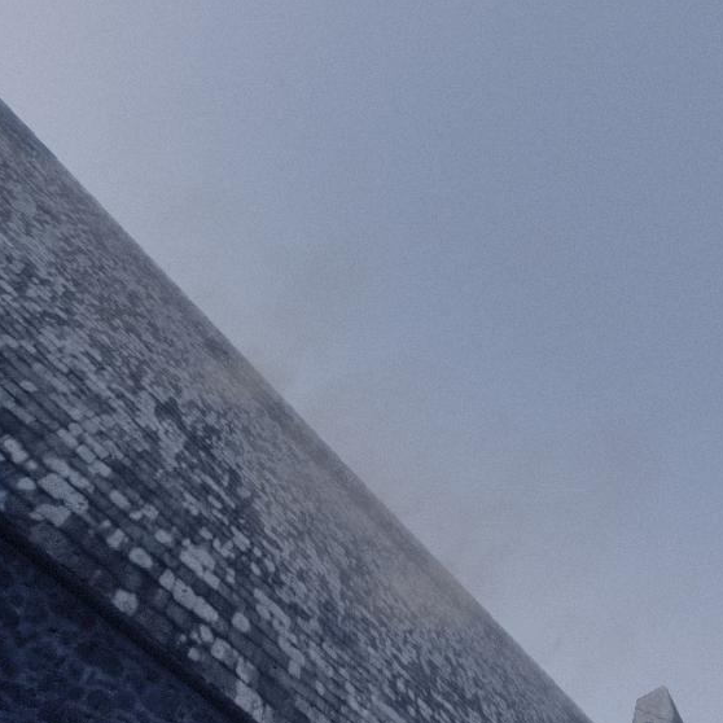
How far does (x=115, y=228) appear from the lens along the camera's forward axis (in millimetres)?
12566

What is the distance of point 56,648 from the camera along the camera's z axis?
4.89m

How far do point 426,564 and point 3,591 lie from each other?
12998mm

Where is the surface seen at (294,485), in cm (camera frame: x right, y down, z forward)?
(-180, 335, 1111)

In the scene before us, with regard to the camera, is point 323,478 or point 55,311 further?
point 323,478

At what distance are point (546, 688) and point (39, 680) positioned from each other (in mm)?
18277

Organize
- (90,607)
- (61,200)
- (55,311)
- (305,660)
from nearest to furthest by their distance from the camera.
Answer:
(90,607) < (305,660) < (55,311) < (61,200)

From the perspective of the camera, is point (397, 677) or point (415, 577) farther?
point (415, 577)

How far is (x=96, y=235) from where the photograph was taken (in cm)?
1145

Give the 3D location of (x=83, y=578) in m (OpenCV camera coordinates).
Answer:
(-3.38, 2.65, 5.05)

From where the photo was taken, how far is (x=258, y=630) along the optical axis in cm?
664

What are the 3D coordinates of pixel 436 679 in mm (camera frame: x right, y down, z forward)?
(1820, 7825, 10008)

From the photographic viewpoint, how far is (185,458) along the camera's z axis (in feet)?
26.5

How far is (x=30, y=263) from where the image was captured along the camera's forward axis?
8.23 meters

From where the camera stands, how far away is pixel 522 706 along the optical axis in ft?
42.8

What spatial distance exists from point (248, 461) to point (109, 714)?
17.4 feet

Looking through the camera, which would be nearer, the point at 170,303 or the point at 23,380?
the point at 23,380

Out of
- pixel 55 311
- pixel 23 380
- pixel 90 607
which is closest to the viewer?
pixel 90 607

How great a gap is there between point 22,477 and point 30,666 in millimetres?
2160

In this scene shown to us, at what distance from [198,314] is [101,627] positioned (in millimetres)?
9574

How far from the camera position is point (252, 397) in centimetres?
1272

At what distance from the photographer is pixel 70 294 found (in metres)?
8.62

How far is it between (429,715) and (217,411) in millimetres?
8293
